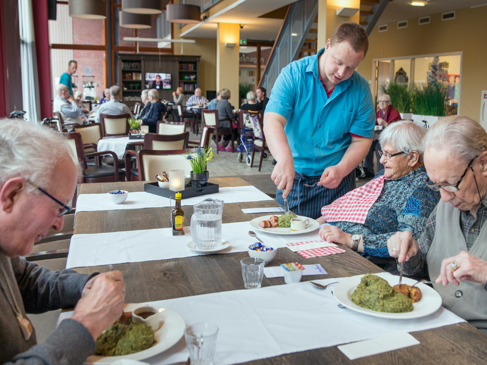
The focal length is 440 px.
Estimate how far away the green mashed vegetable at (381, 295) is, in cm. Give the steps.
Endpoints: (357, 286), (413, 310)
True size ≈ 16.8 cm
Size in pixels = √((413 - 357)² + (310 - 286)²) = 61 px
Distance = focal length · true size / size in pixels = 440 · 16.8 / 61 = 121.2 cm
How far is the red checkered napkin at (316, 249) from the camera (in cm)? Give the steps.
Endpoints: (287, 244), (345, 251)
True size ≈ 23.0 cm
Size in pixels = √((345 - 287)² + (251 - 244)²) = 58 px
Distance = focal length · true size / size in pixels = 440 · 23.0 / 58 = 174.5 cm
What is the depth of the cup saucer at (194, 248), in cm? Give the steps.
Endpoints: (187, 245), (230, 244)
True size ≈ 16.9 cm
Size in pixels = √((230 - 187)² + (245 - 244)²) = 43 px
Distance = focal length · true size / size in pixels = 440 · 16.9 / 43 = 172.9 cm
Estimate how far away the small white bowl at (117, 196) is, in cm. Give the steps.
Endpoints: (108, 196), (127, 196)
True size ≈ 11.0 cm
Size in pixels = 127 - 108 = 19 px
Distance = focal length · true size / size in pixels = 440 · 11.0 / 19 = 254.7 cm
